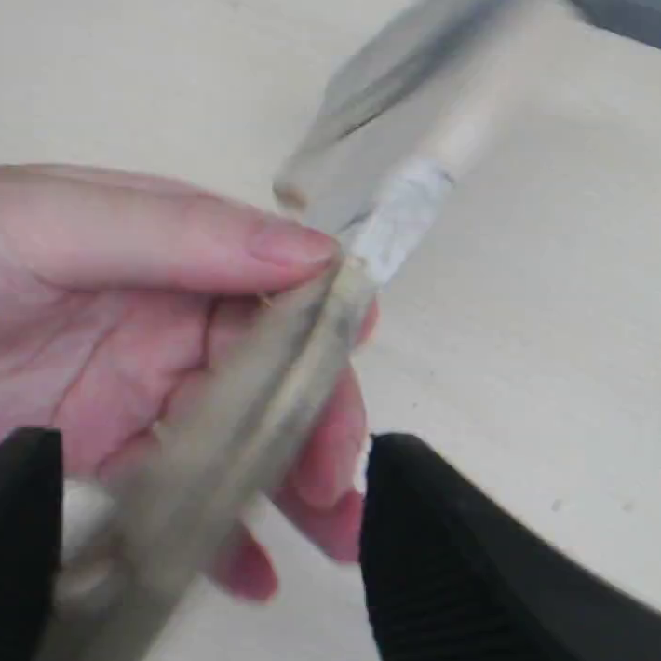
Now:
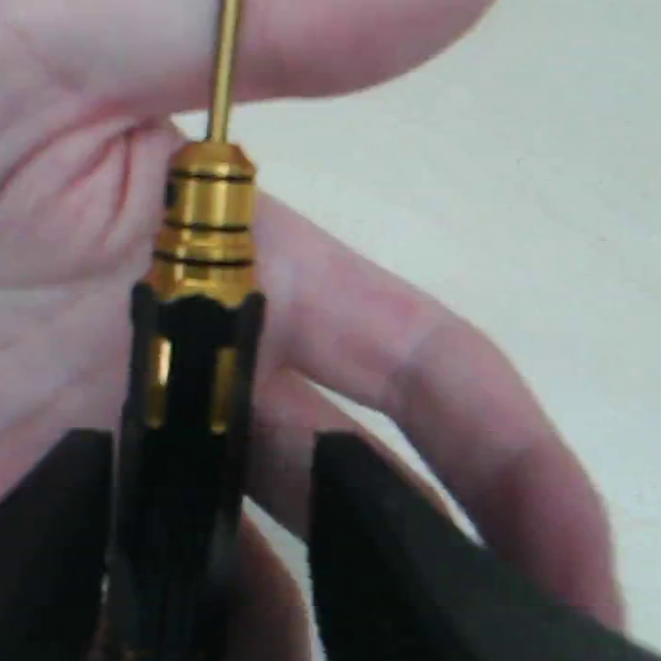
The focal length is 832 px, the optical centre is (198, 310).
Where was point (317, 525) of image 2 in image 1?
on the gripper
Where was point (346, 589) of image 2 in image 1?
on the gripper
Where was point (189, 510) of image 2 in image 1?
out of view
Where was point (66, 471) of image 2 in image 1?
on the gripper
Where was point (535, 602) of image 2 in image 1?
on the gripper
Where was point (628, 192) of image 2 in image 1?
[437, 338]
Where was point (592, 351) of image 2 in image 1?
hidden
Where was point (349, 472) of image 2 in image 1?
on the gripper
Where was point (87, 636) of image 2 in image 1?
on the gripper
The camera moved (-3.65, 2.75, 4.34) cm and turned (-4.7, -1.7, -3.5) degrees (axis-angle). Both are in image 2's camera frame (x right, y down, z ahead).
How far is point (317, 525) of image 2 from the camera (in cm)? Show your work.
In image 1: it moves with the camera, so can't triangulate
Depth by eye ≈ 11.4 cm
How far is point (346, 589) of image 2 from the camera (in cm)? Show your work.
In image 1: it moves with the camera, so can't triangulate
Depth by eye ≈ 9.9 cm
